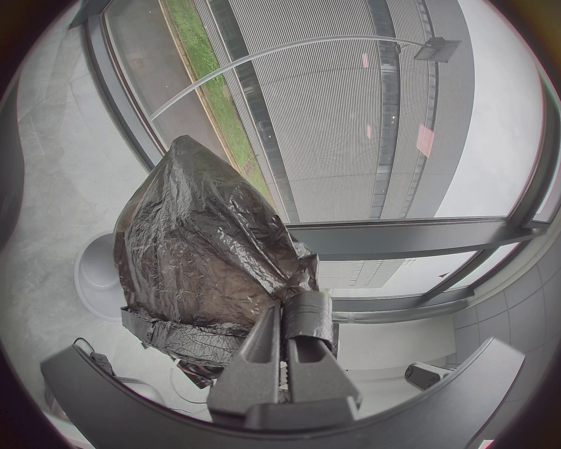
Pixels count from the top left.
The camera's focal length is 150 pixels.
(1) How far is pixel (377,256) from where the picture was taken in cm? Return JSON.
Solution: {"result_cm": 56.9}
(2) How far is pixel (365,149) from where the picture was taken in cm? Return JSON.
Solution: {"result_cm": 41.3}
(3) How far is pixel (368,115) from where the picture was taken in cm? Return JSON.
Solution: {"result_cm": 33.2}
